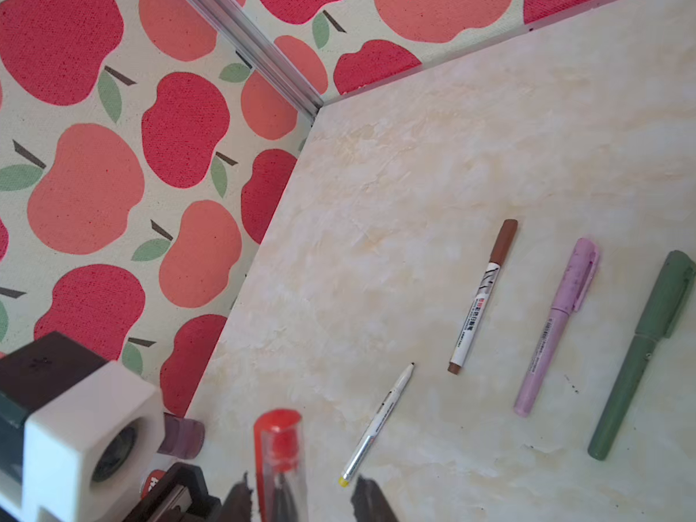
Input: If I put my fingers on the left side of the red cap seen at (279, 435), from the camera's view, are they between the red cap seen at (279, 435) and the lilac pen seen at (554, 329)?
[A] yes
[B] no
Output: [B] no
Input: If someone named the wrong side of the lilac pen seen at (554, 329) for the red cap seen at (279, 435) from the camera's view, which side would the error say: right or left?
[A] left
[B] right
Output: [B] right
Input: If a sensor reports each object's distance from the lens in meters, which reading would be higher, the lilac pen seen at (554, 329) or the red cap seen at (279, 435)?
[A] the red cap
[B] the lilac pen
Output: [B] the lilac pen
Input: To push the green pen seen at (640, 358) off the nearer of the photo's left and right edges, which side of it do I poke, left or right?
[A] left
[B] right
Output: [A] left
